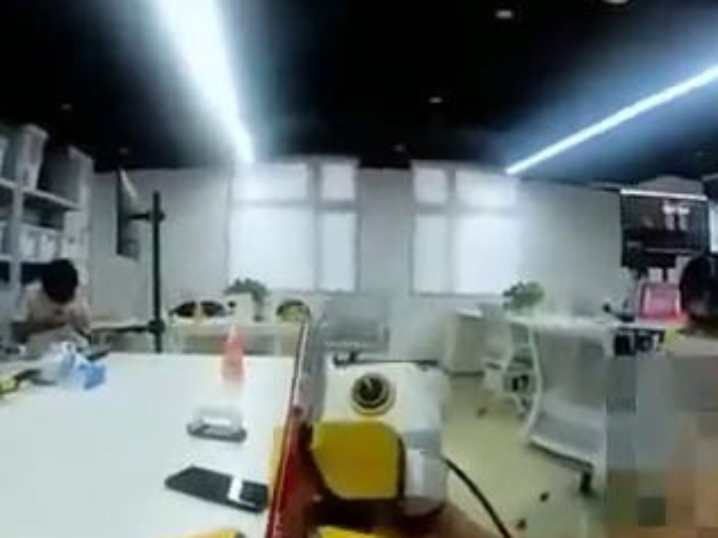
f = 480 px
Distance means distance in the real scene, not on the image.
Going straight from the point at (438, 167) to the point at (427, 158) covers 0.22 m.
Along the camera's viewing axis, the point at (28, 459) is 0.62 m out.
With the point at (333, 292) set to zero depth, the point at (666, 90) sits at -2.64 m.
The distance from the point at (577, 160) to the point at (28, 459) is 5.79 m.
